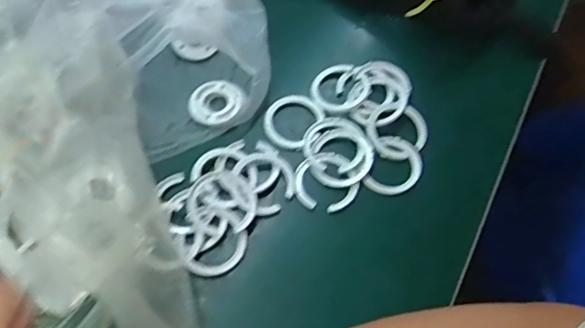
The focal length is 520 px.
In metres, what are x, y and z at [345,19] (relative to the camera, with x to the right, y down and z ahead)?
(0.057, -0.157, 0.567)

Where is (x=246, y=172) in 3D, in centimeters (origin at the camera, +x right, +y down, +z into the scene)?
(-3.7, 0.7, 42.8)

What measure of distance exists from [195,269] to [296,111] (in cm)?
16.3

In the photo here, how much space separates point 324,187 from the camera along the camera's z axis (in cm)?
42.5

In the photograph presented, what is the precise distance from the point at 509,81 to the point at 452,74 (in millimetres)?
56

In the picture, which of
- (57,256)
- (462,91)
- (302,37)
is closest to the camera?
(57,256)

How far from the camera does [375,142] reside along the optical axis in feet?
1.430

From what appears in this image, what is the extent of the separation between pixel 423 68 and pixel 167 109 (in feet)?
0.882

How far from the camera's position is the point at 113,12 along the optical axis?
0.460 metres

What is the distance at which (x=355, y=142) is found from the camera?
441 millimetres

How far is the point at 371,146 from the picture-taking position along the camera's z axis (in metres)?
0.430

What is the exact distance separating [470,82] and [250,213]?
0.922 ft

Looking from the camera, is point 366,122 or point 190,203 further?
point 366,122

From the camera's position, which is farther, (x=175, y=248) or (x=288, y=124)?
(x=288, y=124)

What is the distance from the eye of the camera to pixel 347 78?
1.553 ft

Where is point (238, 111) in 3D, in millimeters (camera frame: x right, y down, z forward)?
(-46, -44, 445)

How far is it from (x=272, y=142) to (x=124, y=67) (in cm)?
13.1

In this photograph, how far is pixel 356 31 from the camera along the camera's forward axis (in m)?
0.567

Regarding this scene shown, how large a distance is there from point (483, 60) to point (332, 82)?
159 millimetres

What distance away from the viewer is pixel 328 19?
58.0 cm

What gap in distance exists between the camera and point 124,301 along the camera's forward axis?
0.351 meters

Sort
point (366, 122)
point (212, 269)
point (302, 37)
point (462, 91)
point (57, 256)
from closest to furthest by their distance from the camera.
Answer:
1. point (57, 256)
2. point (212, 269)
3. point (366, 122)
4. point (462, 91)
5. point (302, 37)

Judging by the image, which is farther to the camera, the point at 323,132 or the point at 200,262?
the point at 323,132
